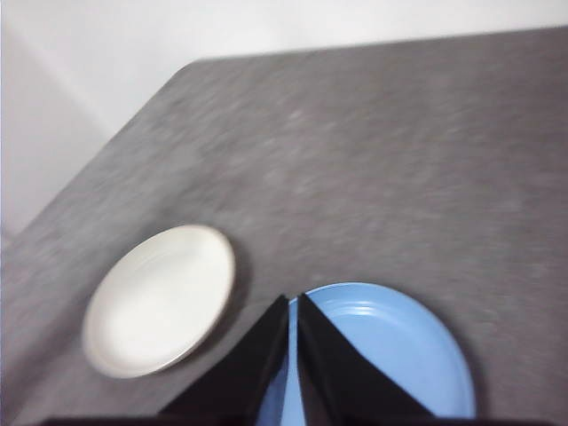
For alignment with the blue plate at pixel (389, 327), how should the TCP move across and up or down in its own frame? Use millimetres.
Right: 90 mm / down: 162 mm.

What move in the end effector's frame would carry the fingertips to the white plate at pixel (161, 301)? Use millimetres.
Left: 160 mm / down: 210 mm / forward: 317 mm.

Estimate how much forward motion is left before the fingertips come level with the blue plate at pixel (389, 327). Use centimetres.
20.2 cm.

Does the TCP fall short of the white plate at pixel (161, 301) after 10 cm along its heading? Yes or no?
Yes.

